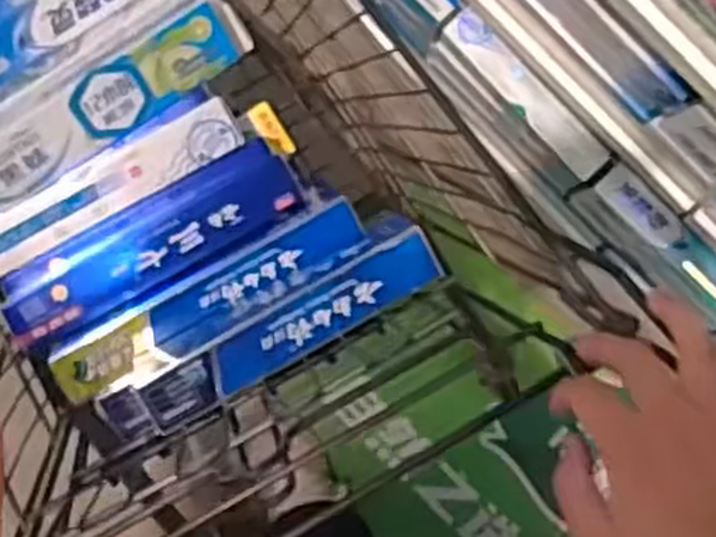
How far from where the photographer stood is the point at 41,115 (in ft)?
2.549

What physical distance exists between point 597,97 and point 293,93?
1.013 feet

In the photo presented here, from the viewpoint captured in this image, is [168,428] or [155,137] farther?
[155,137]

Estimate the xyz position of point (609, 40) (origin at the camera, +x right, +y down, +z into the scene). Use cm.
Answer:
(23.2, -21.1, 93.0)

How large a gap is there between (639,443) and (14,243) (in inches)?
18.90

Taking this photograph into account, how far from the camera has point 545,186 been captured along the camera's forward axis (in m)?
1.207

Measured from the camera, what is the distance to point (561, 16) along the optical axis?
3.191 feet

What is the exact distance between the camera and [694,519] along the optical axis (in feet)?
1.524

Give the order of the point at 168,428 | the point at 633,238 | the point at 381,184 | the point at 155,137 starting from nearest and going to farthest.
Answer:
1. the point at 168,428
2. the point at 155,137
3. the point at 381,184
4. the point at 633,238

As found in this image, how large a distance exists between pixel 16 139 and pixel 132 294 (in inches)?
6.17

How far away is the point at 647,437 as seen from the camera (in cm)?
48.5

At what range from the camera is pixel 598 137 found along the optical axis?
3.476 feet

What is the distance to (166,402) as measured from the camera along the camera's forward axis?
66.1cm

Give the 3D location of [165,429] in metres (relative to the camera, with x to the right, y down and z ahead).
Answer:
(-0.128, 0.107, 0.669)

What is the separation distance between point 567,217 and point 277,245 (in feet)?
1.866

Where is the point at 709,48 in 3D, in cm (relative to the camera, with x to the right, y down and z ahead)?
(26.8, -16.8, 76.9)

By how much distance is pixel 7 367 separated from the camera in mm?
878

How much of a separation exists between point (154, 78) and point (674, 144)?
500 mm

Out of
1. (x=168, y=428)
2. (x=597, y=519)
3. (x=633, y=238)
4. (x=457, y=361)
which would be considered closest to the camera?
(x=597, y=519)

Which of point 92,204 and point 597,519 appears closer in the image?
point 597,519

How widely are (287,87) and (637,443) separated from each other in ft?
1.950

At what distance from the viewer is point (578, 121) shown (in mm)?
1057

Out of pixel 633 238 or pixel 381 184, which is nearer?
pixel 381 184
